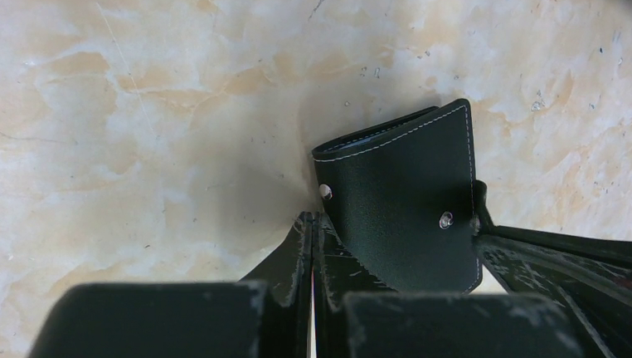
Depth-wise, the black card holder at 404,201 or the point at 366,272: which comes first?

The nearer one is the point at 366,272.

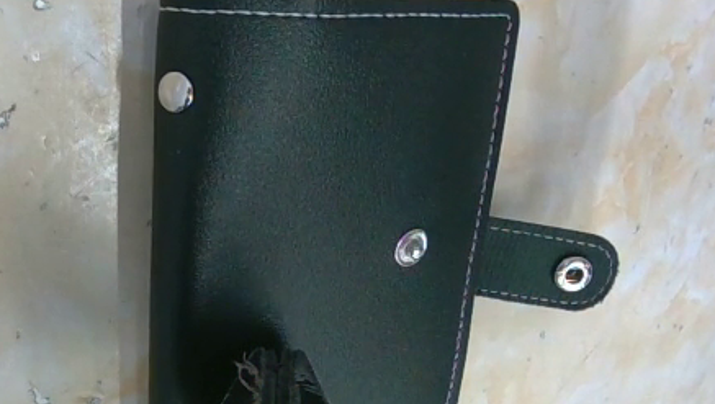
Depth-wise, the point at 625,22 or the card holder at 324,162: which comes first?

The nearer one is the card holder at 324,162.

